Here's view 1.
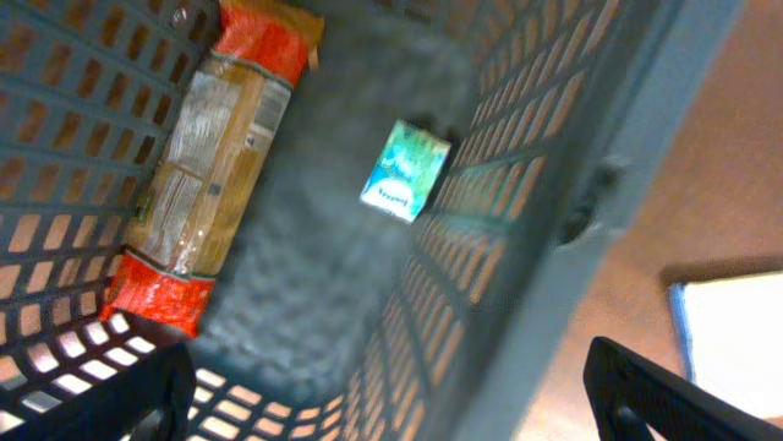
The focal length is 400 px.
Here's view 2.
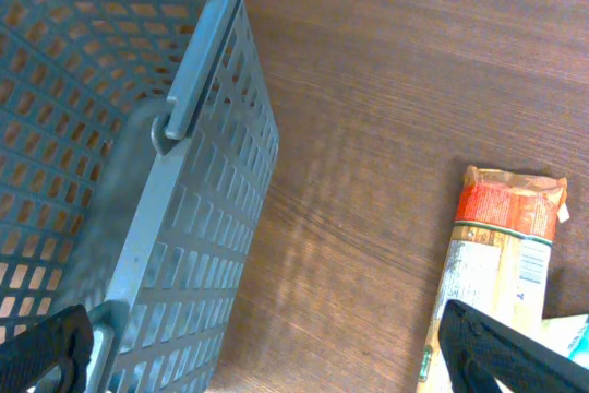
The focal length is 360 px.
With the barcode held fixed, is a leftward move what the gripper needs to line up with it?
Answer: no
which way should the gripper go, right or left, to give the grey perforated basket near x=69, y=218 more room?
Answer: right
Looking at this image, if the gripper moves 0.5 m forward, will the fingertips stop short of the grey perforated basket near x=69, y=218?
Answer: no
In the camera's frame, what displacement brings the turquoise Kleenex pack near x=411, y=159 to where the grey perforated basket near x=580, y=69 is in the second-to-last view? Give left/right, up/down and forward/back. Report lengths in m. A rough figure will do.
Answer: 0.06 m right / 0.01 m up / 0.18 m back
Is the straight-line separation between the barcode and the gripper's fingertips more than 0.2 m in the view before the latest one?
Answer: yes
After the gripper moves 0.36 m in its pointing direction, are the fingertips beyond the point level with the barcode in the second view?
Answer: yes
